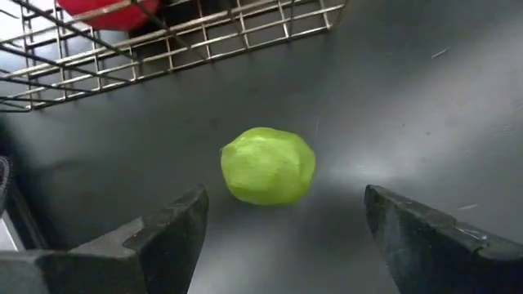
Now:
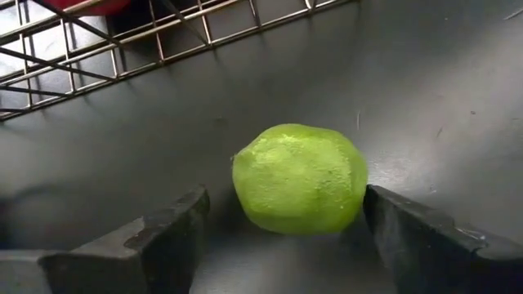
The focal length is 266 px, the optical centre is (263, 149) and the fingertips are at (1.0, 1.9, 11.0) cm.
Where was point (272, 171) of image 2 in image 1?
[247, 159]
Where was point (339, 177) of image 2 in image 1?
[291, 166]
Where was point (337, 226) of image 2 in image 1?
[291, 200]
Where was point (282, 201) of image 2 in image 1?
[253, 180]
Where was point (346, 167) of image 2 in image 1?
[296, 160]
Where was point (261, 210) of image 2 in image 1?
[239, 186]
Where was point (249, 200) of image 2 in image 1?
[231, 178]
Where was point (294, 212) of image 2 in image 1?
[261, 188]
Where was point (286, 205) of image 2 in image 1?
[256, 183]
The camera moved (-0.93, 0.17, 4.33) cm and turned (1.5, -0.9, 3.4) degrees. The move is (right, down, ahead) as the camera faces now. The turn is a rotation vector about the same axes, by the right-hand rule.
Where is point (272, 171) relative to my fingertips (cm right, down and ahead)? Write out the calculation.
In image 1: (247, 159)
Lens distortion: small
Corrected for the turn = (247, 159) rotated by (-1.5, 0.9, -3.4) degrees = (252, 167)
Disparity in x = 252 − 272 = -20 px
Pixels from centre = 252 − 263 = -11 px
Depth = (focal length × move right − pixels from centre × move ahead) / disparity = (266 × (-0.93) − (-11) × 4.33) / (-20) = (-247.38 − (-47.63)) / (-20) = -199.75 / (-20) = 10.0 cm
Right of the camera = (x − centre x) × depth / focal length = (272 − 263) × 10.0 / 266 = 0.3 cm
Down from the camera = (y − centre y) × depth / focal length = (171 − 149) × 10.0 / 266 = 0.8 cm
From the fingertips = (right, down, depth) − fingertips = (0.3, 0.8, 10.0) − (1.0, 1.9, 11.0) = (-0.7, -1.1, -1.0) cm
Between the fingers? maybe
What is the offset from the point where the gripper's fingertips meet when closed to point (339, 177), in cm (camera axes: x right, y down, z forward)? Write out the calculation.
In image 1: (291, 166)
Lens distortion: small
Corrected for the turn = (291, 166) rotated by (-1.5, 0.9, -3.4) degrees = (296, 171)
Disparity in x = 296 − 339 = -43 px
Pixels from centre = 296 − 263 = 33 px
Depth = (focal length × move right − pixels from centre × move ahead) / disparity = (266 × (-0.93) − 33 × 4.33) / (-43) = (-247.38 − 142.89) / (-43) = -390.27 / (-43) = 9.1 cm
Right of the camera = (x − centre x) × depth / focal length = (339 − 263) × 9.1 / 266 = 2.6 cm
Down from the camera = (y − centre y) × depth / focal length = (177 − 149) × 9.1 / 266 = 1.0 cm
From the fingertips = (right, down, depth) − fingertips = (2.6, 1.0, 9.1) − (1.0, 1.9, 11.0) = (1.6, -0.9, -1.9) cm
Between the fingers? maybe
